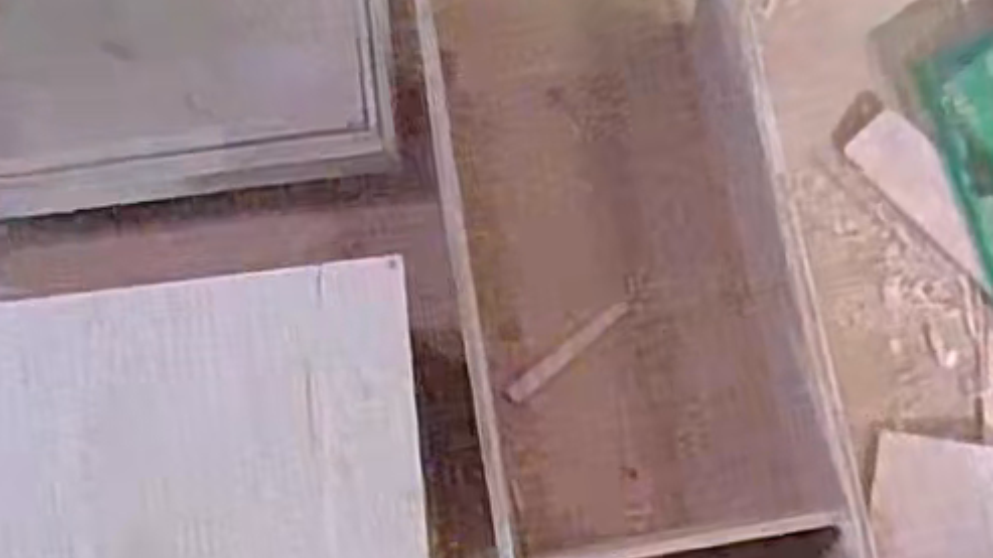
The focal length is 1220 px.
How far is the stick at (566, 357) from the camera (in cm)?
57.8
